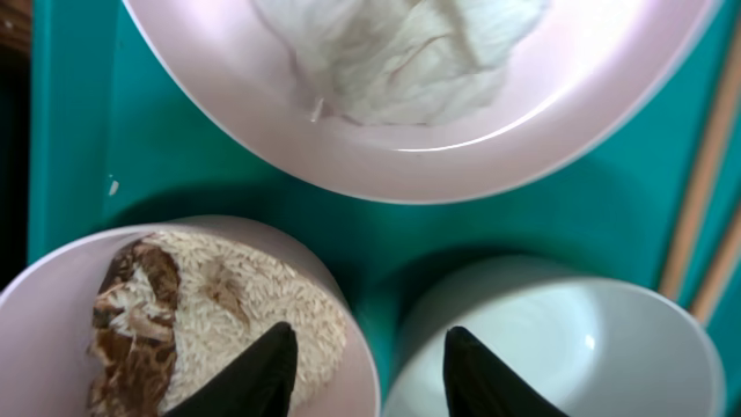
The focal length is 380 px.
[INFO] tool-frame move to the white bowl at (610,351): 4.2 inches right, 2.2 inches down and 2.0 inches forward
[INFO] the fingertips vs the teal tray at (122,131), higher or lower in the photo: lower
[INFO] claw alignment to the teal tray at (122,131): 3.5 inches left and 1.5 inches up
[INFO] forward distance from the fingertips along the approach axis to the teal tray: 2.5 inches
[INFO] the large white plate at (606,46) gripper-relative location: 3.1 inches right, 2.6 inches up and 2.6 inches forward
